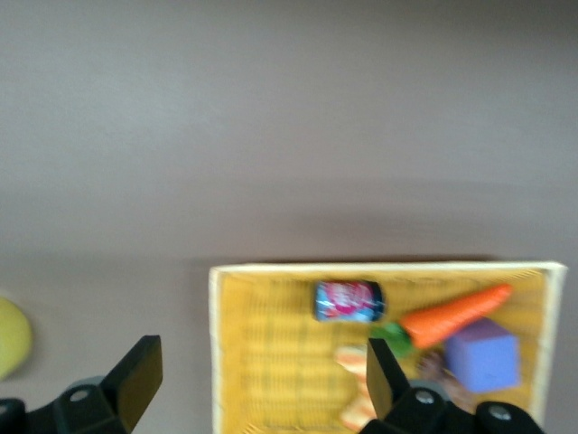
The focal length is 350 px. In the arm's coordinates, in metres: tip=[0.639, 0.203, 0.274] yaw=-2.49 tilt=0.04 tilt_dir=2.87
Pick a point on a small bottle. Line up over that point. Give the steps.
Small bottle: pixel (356, 302)
Spot straight below the gripper: (275, 235)
Error right in the picture ≈ 0.091 m
Error up in the picture ≈ -0.071 m
Picture right, in the arm's axes = (cos(yaw), sin(yaw)) = (cos(-2.49), sin(-2.49)) = (-0.795, -0.606)
Picture up, in the arm's axes = (-sin(yaw), cos(yaw)) = (0.606, -0.795)
Move = error right × picture right + error up × picture up = 0.091 × (-0.795, -0.606) + (-0.071) × (0.606, -0.795) = (-0.115, 0.001) m
Target = tip + move = (0.639, 0.203) + (-0.115, 0.001) = (0.524, 0.204) m
Distance to move = √((-0.115)² + 0.001²) = 0.115 m
Already lined up (within 0.02 m)? 0.115 ≥ 0.02, so no
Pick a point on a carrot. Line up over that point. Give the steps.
Carrot: pixel (428, 325)
Spot straight below the gripper: (275, 235)
Error right in the picture ≈ 0.183 m
Error up in the picture ≈ -0.108 m
Picture right, in the arm's axes = (cos(yaw), sin(yaw)) = (cos(-2.49), sin(-2.49)) = (-0.795, -0.606)
Picture up, in the arm's axes = (-sin(yaw), cos(yaw)) = (0.606, -0.795)
Move = error right × picture right + error up × picture up = 0.183 × (-0.795, -0.606) + (-0.108) × (0.606, -0.795) = (-0.211, -0.025) m
Target = tip + move = (0.639, 0.203) + (-0.211, -0.025) = (0.428, 0.178) m
Distance to move = √((-0.211)² + (-0.025)²) = 0.212 m
Already lined up (within 0.02 m)? 0.212 ≥ 0.02, so no
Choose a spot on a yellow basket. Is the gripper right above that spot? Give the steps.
Yellow basket: pixel (280, 383)
Spot straight below the gripper: (275, 235)
Error right in the picture ≈ 0.003 m
Error up in the picture ≈ -0.201 m
Picture right, in the arm's axes = (cos(yaw), sin(yaw)) = (cos(-2.49), sin(-2.49)) = (-0.795, -0.606)
Picture up, in the arm's axes = (-sin(yaw), cos(yaw)) = (0.606, -0.795)
Move = error right × picture right + error up × picture up = 0.003 × (-0.795, -0.606) + (-0.201) × (0.606, -0.795) = (-0.124, 0.158) m
Target = tip + move = (0.639, 0.203) + (-0.124, 0.158) = (0.515, 0.361) m
Distance to move = √((-0.124)² + 0.158²) = 0.201 m
Lined up (within 0.02 m)? 0.201 ≥ 0.02, so no
